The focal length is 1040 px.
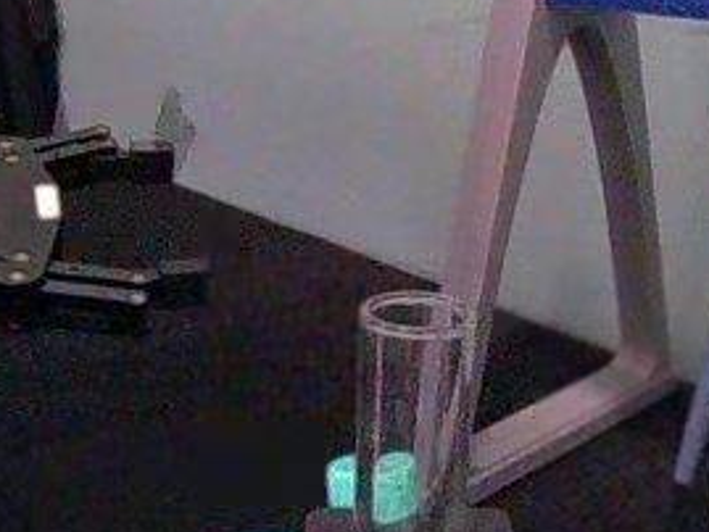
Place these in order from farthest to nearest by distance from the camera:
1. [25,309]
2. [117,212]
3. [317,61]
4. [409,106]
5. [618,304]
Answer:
[117,212] → [317,61] → [409,106] → [618,304] → [25,309]

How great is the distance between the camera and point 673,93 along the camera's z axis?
0.502 meters

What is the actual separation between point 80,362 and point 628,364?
29.2cm

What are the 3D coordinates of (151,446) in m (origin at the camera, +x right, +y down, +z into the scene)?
(-0.094, 0.084, 0.488)

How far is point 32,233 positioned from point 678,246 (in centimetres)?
31.5

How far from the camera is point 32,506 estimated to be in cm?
44.4

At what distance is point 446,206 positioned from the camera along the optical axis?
0.649 metres

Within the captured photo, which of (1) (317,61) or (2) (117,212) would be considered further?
(2) (117,212)

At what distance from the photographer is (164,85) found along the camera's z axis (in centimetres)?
87.3

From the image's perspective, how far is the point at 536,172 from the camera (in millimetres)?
587

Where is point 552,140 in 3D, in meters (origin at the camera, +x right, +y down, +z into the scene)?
(0.109, -0.070, 0.572)

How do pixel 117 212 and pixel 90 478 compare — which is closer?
pixel 90 478

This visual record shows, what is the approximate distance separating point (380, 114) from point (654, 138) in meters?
0.210

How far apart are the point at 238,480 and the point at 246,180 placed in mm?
395

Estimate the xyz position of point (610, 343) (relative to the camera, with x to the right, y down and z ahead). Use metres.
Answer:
(0.142, 0.043, 0.580)

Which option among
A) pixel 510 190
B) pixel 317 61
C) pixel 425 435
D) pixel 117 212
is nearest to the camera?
pixel 425 435

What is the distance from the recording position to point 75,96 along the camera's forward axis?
1.013 m

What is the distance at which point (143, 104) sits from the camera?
0.910 m

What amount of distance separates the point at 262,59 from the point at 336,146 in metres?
0.096

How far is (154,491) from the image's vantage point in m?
0.455

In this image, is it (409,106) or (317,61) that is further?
(317,61)

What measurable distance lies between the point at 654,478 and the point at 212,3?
1.654 feet

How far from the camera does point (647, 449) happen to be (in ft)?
1.576
